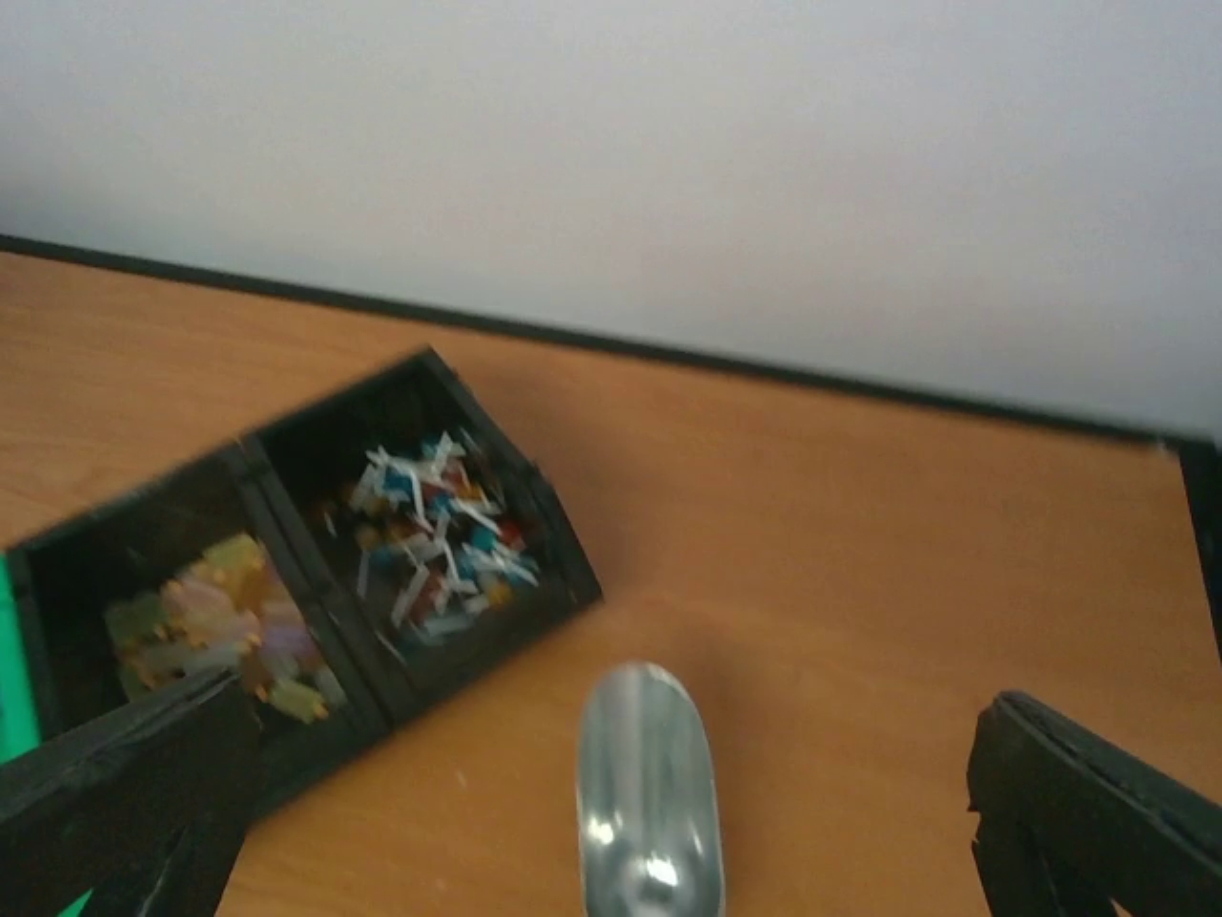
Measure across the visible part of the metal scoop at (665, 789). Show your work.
Physical size ≈ 5.7 cm
Endpoints: (578, 795), (715, 787)
Size in the image = √((715 − 578)² + (795 − 787)²) = 137 px
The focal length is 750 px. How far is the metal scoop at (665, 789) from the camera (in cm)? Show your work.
Distance from the camera = focal length × physical size ÷ size in the image = 750 × 5.7 ÷ 137 = 31.2 cm
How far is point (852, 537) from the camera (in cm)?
43.6
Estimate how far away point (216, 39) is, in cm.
48.6
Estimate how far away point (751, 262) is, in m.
0.500
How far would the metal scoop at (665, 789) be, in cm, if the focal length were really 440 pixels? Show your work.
Distance from the camera = focal length × physical size ÷ size in the image = 440 × 5.7 ÷ 137 = 18.3 cm
